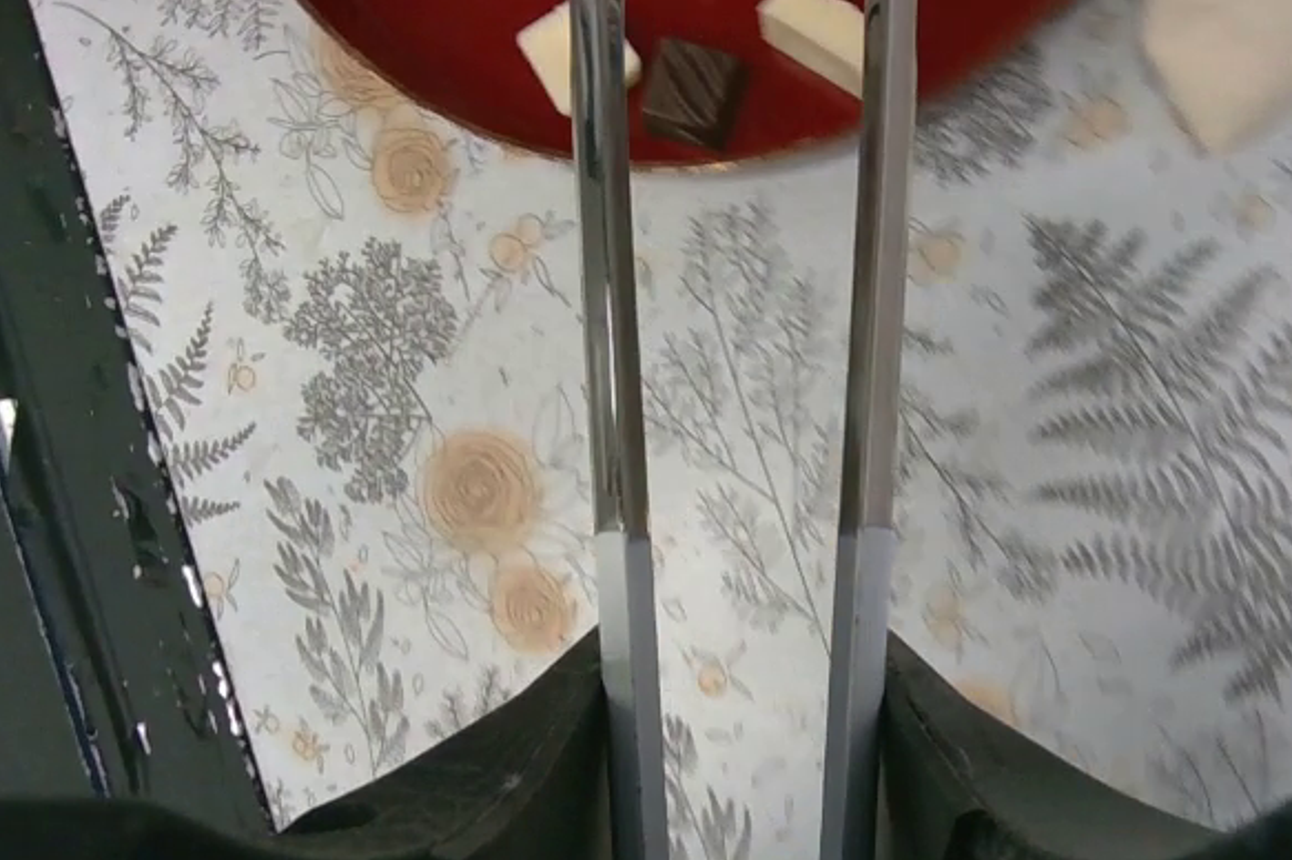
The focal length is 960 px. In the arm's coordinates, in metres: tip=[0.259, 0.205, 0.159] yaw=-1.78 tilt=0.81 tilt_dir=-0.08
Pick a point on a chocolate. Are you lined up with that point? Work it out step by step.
Chocolate: at (696, 76)
Going straight down, the gripper lands at: (815, 549)
Gap right in the image ≈ -0.032 m
Gap up in the image ≈ 0.137 m
Image right, in the arm's axes = (cos(yaw), sin(yaw)) = (cos(-1.78), sin(-1.78)) = (-0.208, -0.978)
Image up, in the arm's axes = (-sin(yaw), cos(yaw)) = (0.978, -0.208)
Move = gap right × image right + gap up × image up = -0.032 × (-0.208, -0.978) + 0.137 × (0.978, -0.208) = (0.141, 0.003) m
Target = tip + move = (0.259, 0.205) + (0.141, 0.003) = (0.400, 0.208) m
Length of the move = √(0.141² + 0.003²) = 0.141 m
Lined up (within 0.02 m)? 0.141 ≥ 0.02, so no
